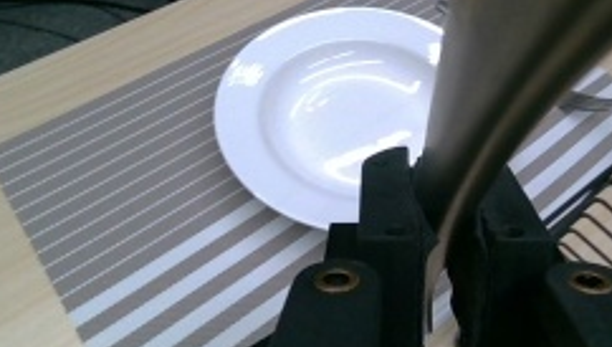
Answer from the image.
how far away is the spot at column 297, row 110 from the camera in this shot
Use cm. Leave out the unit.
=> 42.5
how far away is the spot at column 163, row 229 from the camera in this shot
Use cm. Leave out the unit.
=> 38.3
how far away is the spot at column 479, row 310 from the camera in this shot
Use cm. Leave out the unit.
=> 7.9
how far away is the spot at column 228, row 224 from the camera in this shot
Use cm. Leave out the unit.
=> 38.3
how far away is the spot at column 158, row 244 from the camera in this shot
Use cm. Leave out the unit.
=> 37.7
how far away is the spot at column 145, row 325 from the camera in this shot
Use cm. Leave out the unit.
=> 34.8
